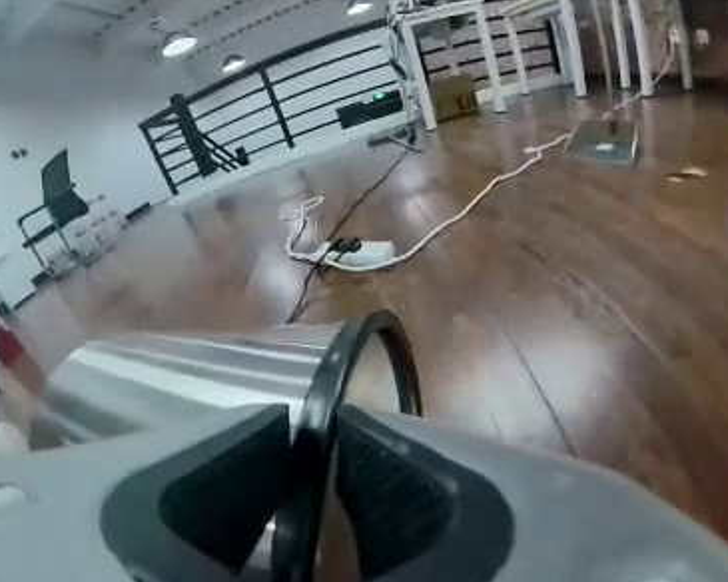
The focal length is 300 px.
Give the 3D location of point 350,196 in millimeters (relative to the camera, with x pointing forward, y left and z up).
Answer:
(1119, 48, 364)

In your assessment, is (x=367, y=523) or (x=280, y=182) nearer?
(x=367, y=523)

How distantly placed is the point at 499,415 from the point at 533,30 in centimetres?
357.4

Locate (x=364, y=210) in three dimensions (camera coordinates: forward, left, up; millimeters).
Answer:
(958, -4, 262)

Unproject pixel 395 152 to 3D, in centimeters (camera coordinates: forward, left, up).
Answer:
(151.7, -18.7, 73.6)

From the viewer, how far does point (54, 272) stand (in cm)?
193.1

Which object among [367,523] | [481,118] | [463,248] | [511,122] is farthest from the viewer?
[481,118]

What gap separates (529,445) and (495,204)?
60.2 centimetres

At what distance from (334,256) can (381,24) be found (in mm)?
2578

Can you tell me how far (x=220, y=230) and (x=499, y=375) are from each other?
1286 mm

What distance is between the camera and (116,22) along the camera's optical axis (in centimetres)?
237.1

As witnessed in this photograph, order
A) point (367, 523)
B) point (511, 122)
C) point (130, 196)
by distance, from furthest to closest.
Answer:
point (130, 196) → point (511, 122) → point (367, 523)

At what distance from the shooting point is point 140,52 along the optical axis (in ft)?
11.27

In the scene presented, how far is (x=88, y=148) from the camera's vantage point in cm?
260.0

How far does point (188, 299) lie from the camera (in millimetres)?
767

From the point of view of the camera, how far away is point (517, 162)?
93.1 cm

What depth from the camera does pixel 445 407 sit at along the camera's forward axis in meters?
0.36

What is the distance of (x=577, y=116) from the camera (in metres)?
1.23

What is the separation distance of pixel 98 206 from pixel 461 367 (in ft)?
12.82

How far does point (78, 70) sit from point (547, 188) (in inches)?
206.64

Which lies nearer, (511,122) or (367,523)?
(367,523)

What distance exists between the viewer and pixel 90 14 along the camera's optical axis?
6.238 ft

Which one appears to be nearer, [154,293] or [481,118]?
[154,293]
